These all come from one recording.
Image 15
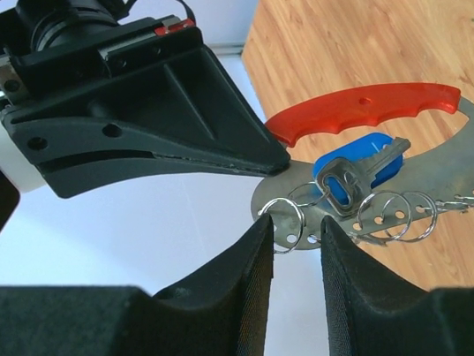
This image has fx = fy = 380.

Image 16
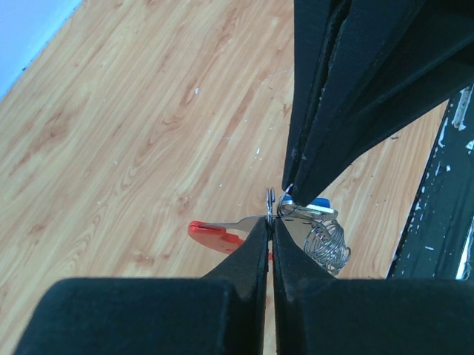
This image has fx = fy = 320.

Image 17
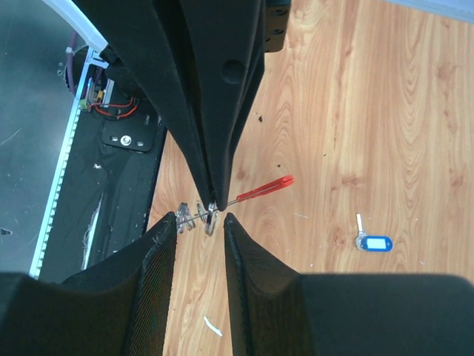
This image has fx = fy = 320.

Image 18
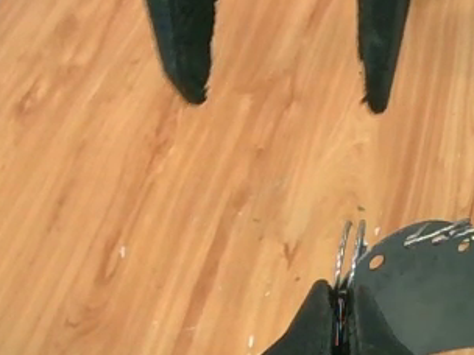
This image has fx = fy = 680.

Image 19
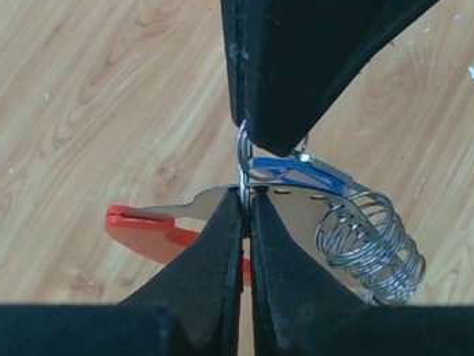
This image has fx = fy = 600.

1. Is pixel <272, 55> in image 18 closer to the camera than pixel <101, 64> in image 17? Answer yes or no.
no
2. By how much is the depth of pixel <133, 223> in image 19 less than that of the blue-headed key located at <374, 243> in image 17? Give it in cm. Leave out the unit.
30.5
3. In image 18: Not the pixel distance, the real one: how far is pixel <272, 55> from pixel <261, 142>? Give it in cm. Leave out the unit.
11.0
